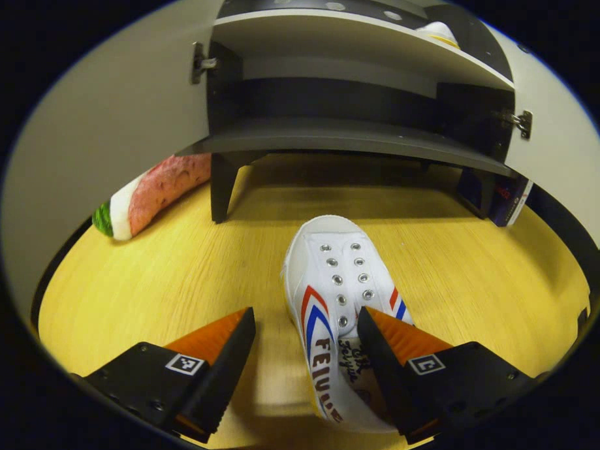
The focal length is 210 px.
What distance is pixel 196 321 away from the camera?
0.550 ft

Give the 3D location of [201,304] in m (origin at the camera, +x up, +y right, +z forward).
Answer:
(-0.092, -0.103, 0.185)

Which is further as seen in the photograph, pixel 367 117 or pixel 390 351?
pixel 367 117

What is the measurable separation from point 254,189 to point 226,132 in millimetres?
158

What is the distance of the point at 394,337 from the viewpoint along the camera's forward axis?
9.7 centimetres

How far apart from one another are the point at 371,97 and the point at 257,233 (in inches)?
17.52

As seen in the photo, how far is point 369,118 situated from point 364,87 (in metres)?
0.096

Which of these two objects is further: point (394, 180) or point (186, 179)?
point (394, 180)

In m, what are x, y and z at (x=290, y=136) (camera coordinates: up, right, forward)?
(0.109, -0.011, 0.208)

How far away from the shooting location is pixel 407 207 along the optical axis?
0.343 metres

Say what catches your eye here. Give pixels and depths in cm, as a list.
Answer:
- white shoe (341,328): 13.2 cm

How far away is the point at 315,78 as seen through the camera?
1.187 ft

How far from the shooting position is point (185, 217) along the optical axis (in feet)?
1.016

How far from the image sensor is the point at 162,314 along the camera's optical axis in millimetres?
167

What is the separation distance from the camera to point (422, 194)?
1.273ft

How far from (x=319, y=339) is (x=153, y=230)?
0.310 meters

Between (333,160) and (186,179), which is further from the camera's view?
(333,160)

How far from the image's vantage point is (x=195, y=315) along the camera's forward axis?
173mm
